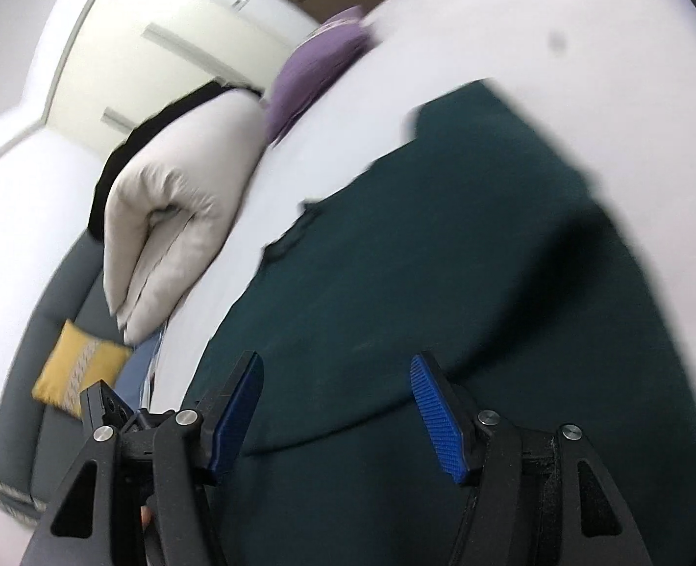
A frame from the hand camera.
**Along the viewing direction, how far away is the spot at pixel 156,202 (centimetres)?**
roughly 62.6 cm

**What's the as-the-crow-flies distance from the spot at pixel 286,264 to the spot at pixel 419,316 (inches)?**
roughly 8.1 in

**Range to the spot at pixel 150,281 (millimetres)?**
roughly 788 mm

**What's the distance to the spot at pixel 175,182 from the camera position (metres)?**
roughly 0.572 m

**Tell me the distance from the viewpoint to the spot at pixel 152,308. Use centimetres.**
roughly 81.8 cm

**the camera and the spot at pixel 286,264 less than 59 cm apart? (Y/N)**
Y

